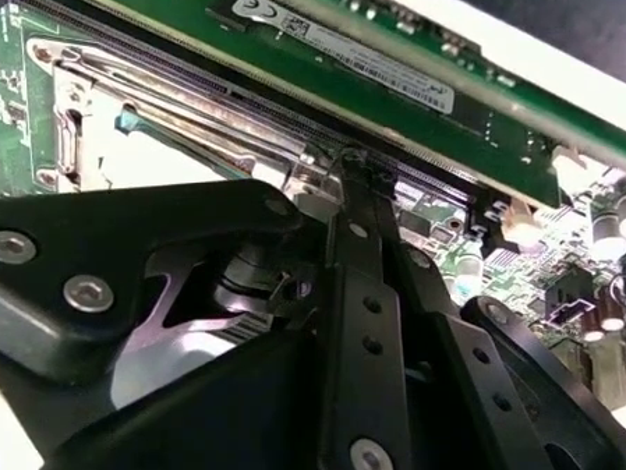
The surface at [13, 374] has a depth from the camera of 7 centimeters.
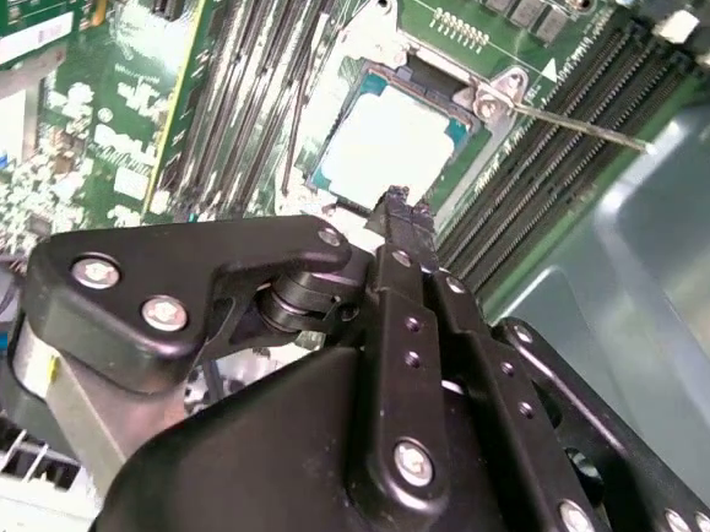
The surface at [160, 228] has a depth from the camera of 9 centimeters.
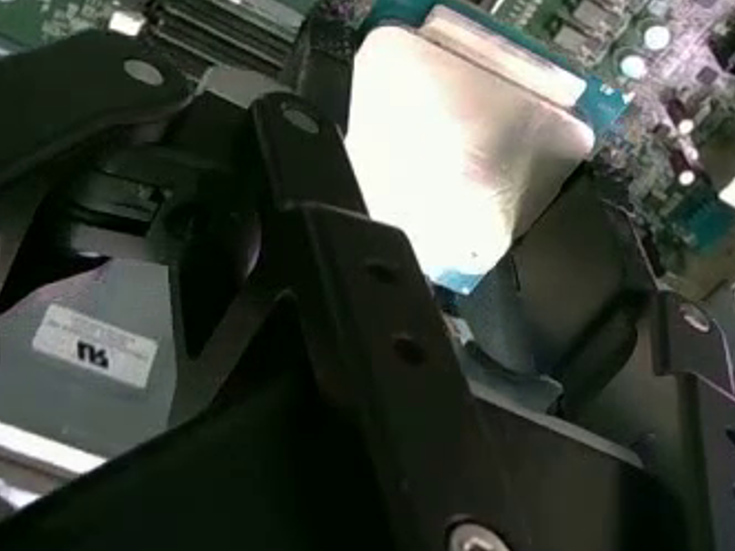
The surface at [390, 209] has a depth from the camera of 15 centimeters.
